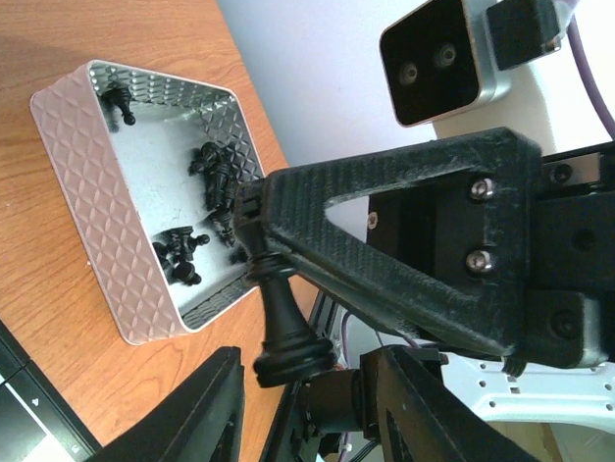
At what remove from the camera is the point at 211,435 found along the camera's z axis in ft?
0.24

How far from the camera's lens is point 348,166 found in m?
0.10

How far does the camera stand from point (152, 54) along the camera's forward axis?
13.42 inches

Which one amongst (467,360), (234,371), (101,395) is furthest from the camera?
(467,360)

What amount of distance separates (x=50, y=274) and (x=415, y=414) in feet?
0.71

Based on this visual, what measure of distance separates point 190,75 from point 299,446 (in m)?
0.39

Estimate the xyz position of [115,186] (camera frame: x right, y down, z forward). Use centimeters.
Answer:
(-10.8, -2.5, 21.4)

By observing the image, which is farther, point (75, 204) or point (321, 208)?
point (75, 204)

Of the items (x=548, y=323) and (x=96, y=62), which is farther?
(x=96, y=62)

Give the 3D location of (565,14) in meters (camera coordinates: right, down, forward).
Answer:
(0.089, -0.075, 0.131)

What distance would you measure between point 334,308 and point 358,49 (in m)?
0.38

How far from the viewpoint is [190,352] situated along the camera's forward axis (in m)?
0.29

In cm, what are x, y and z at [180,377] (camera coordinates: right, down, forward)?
(-9.2, 10.7, 27.8)

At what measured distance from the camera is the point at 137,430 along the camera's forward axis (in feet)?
0.19

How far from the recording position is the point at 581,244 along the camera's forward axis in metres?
0.10

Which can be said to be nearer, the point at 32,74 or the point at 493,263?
the point at 493,263

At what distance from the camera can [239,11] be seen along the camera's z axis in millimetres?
548

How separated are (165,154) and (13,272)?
6.16 inches

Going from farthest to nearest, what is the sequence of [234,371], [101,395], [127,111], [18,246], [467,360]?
[467,360], [127,111], [101,395], [18,246], [234,371]

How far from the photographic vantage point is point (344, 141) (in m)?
0.60

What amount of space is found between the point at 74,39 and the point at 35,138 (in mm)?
91

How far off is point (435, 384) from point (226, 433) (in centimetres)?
5.0

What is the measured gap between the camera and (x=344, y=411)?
1.250 feet
